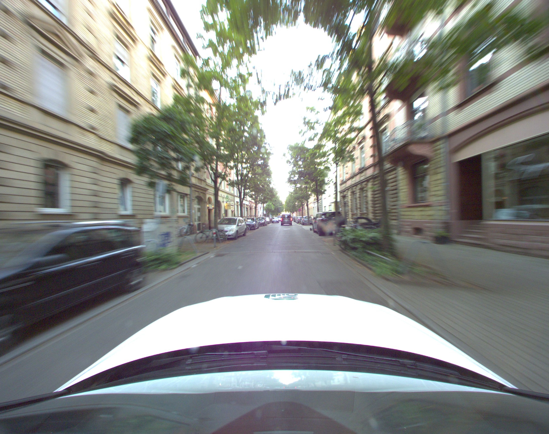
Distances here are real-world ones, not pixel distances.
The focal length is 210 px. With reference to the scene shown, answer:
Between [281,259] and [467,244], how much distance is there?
7020 mm

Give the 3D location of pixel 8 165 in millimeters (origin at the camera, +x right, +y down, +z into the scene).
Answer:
(-7810, -1426, 5935)

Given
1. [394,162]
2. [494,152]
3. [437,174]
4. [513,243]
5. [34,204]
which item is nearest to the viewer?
[513,243]

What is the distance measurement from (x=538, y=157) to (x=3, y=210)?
759 inches

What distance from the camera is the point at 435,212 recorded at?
360 inches

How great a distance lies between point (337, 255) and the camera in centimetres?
822

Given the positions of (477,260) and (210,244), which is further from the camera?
(210,244)

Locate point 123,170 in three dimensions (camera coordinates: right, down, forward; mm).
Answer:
(-7878, -2267, 10443)

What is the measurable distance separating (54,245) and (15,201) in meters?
5.46

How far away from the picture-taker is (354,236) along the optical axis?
24.6 ft

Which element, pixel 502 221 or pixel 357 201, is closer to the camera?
pixel 502 221

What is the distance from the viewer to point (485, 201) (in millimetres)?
8704

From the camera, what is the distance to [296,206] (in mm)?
63846

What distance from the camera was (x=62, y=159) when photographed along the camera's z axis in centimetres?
744

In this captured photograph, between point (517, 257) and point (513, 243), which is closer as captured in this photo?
point (517, 257)

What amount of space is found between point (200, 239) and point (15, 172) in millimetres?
9126

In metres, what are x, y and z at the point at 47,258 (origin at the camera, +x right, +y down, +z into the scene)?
(-3.36, 0.61, 2.99)

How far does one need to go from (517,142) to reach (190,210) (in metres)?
18.6

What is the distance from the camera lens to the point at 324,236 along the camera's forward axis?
48.3 feet

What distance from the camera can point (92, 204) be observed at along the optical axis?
27.9ft

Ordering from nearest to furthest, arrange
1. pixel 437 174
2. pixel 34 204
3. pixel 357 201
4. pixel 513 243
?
1. pixel 513 243
2. pixel 34 204
3. pixel 437 174
4. pixel 357 201

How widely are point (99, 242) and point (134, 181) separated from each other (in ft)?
29.3

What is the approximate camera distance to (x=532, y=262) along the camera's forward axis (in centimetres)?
516
